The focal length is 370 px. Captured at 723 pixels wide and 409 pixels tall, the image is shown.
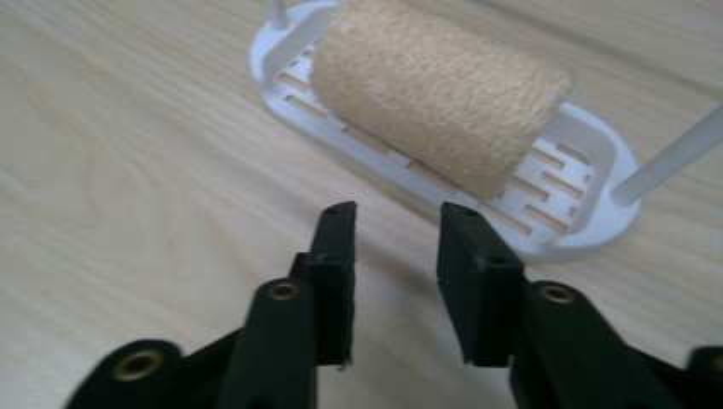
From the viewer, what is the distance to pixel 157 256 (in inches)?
5.34

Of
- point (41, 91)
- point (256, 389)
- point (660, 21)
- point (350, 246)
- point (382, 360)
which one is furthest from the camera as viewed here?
point (660, 21)

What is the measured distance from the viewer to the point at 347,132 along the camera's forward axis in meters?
0.158

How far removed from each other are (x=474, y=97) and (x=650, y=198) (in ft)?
0.308

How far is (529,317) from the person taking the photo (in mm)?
64

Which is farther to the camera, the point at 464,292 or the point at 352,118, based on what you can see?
the point at 352,118

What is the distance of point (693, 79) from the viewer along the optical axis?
17.6cm

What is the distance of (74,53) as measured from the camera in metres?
0.179

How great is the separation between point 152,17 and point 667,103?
256 millimetres

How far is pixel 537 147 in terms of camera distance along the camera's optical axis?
0.156 meters

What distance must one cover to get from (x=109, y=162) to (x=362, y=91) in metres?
0.110

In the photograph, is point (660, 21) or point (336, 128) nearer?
point (336, 128)

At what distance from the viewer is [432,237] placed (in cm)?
14.0

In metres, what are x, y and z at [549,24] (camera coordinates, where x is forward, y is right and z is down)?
(0.192, 0.099, -0.094)

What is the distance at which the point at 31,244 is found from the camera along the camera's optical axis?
0.137 m

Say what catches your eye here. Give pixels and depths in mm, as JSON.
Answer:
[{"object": "white slotted tray", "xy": [587, 227], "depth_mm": 126}]

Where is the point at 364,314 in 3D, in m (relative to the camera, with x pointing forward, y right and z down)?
(0.128, 0.001, 0.038)

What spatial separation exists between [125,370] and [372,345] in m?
0.083
